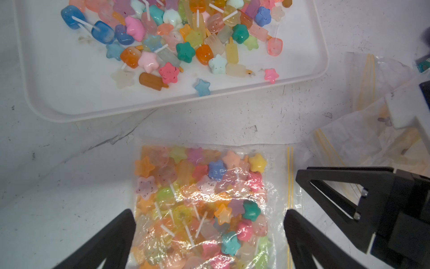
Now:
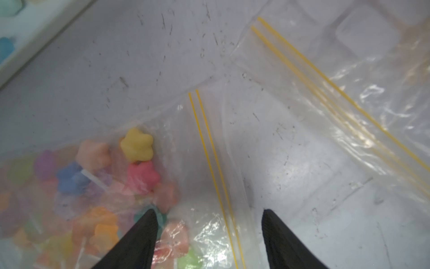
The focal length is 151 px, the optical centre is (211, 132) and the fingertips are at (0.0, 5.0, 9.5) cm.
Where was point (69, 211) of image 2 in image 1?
[212, 189]
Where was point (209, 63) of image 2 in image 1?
[295, 137]
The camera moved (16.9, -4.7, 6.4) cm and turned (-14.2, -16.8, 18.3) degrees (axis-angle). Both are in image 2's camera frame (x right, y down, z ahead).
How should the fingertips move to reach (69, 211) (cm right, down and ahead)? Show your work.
In image 1: (212, 189)
Lens distortion: small
Corrected for the turn = (212, 189) rotated by (14.2, 16.8, -18.3) degrees = (268, 141)
Parallax in x = 268 - 69 = 199 px
Pixels from centre = 268 - 211 = 57 px
Depth = (focal length * move right - pixels from centre * move ahead) / parallax = (151 * 16.9 - 57 * 6.4) / 199 = (2551.9 - 364.8) / 199 = 2187.1 / 199 = 11.0 cm
Right of the camera ≈ -10.4 cm
Down from the camera ≈ 5.4 cm
Offset = (right, down, depth) - fingertips = (-10.4, 5.4, 11.0) - (0.0, 5.0, 9.5) = (-10.4, 0.4, 1.5) cm
Between the fingers? no
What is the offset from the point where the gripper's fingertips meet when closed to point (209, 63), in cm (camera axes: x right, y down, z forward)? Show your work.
In image 1: (295, 137)
Lens distortion: small
Corrected for the turn = (295, 137) rotated by (14.2, 16.8, -18.3) degrees = (363, 51)
Parallax in x = 363 - 209 = 154 px
Pixels from centre = 363 - 211 = 152 px
Depth = (focal length * move right - pixels from centre * move ahead) / parallax = (151 * 16.9 - 152 * 6.4) / 154 = (2551.9 - 972.8) / 154 = 1579.1 / 154 = 10.3 cm
Right of the camera ≈ -0.1 cm
Down from the camera ≈ -4.4 cm
Offset = (right, down, depth) - fingertips = (-0.1, -4.4, 10.3) - (0.0, 5.0, 9.5) = (-0.1, -9.4, 0.8) cm
Between the fingers? no
